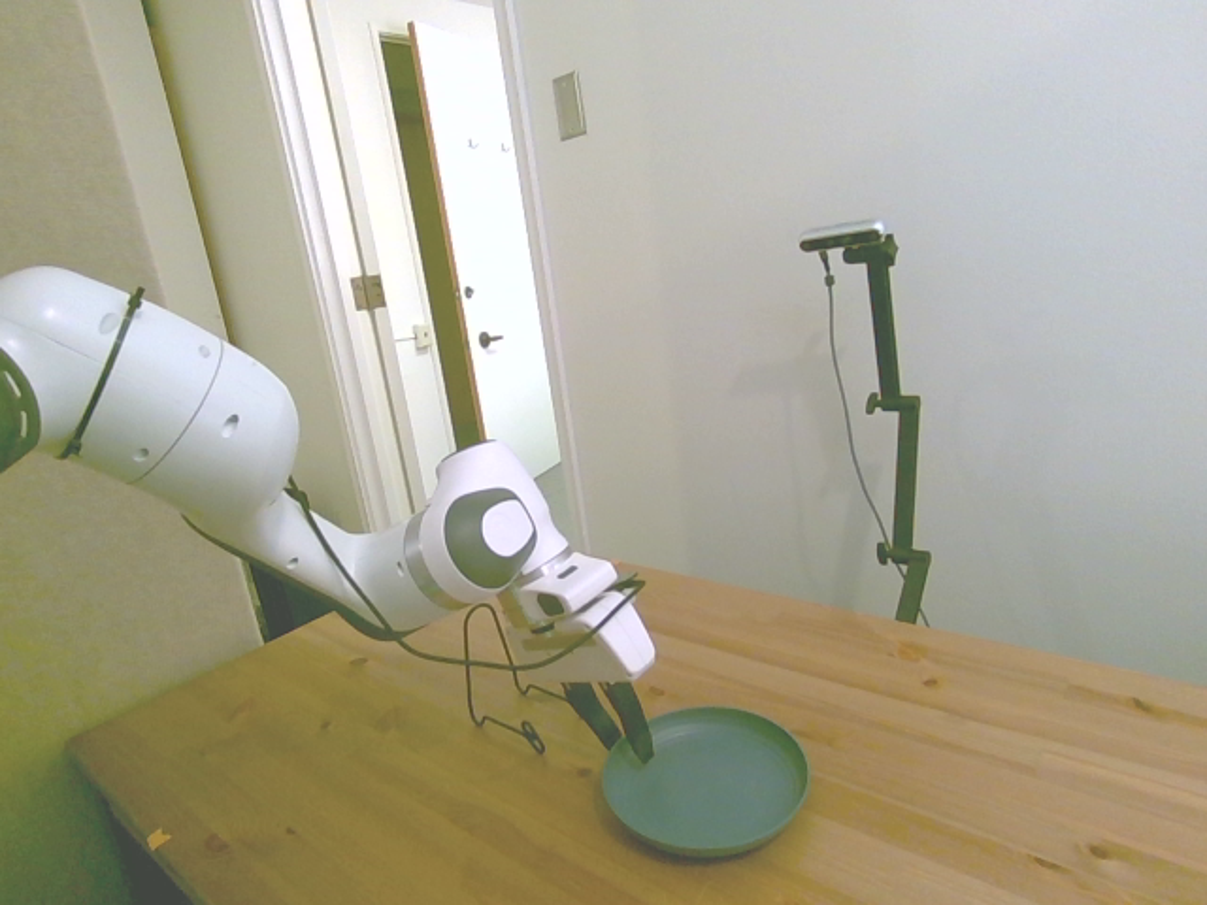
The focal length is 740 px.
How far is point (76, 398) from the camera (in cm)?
40.9
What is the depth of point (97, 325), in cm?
41.5
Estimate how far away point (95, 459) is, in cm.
43.7
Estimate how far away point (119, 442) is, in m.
0.43
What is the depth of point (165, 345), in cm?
43.9
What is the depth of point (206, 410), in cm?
44.8
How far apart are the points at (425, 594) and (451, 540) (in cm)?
5.9
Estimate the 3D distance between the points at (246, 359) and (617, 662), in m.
0.39
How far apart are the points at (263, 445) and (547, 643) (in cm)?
37.2
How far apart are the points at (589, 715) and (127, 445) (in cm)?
49.9
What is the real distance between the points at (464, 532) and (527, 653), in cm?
23.2
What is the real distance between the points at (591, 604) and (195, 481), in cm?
34.1
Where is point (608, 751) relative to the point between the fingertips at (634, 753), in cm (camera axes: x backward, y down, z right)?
-1.4, 0.4, -2.6
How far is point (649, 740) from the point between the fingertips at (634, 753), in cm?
3.8
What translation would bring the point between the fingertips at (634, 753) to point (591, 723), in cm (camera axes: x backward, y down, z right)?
-1.4, -2.5, -4.4
